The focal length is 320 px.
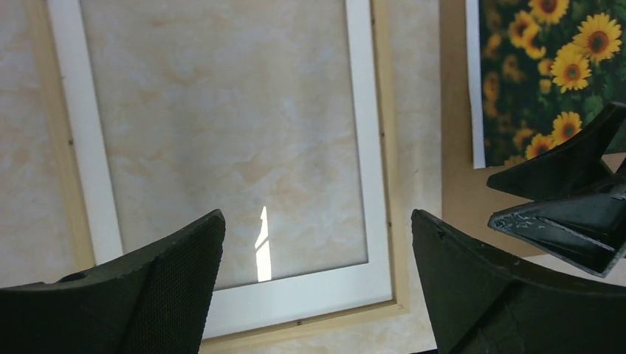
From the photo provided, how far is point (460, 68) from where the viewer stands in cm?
38.0

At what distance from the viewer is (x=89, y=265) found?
30.5cm

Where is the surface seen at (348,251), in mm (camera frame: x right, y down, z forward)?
(35, 86, 369)

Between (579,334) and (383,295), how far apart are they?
0.346m

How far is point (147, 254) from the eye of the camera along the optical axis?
9.2 centimetres

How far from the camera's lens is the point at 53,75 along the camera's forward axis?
0.293 m

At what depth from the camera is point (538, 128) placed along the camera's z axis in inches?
16.09

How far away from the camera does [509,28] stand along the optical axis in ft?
1.275

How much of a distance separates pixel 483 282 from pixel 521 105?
1.312ft

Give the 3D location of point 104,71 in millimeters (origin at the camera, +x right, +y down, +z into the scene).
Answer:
(-205, -102, 302)

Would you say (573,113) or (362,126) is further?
(573,113)

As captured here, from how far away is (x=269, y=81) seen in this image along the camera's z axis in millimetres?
336

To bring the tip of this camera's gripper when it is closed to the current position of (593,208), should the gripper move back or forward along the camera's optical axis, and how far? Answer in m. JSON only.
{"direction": "forward", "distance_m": 0.070}

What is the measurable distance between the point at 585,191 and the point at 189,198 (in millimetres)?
338

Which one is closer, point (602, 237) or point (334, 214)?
point (602, 237)

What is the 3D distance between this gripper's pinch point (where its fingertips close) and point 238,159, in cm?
20.7

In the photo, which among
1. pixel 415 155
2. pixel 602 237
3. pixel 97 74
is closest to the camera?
pixel 602 237

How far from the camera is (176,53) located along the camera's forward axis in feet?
1.031

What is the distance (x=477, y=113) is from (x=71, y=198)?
449mm

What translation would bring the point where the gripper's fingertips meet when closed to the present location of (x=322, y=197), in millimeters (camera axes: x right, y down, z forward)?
(5, 3, 208)

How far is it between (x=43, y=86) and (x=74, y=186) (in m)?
0.096

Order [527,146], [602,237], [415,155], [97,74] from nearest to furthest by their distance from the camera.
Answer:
1. [602,237]
2. [97,74]
3. [415,155]
4. [527,146]

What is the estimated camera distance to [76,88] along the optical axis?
0.298m

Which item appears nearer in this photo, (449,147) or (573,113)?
(449,147)

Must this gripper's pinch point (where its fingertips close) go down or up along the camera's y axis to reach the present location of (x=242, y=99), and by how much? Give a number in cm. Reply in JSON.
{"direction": "up", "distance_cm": 10.0}

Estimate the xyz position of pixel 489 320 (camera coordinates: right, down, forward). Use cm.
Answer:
(4.4, 3.7, 8.2)

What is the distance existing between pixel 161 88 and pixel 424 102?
0.286 m
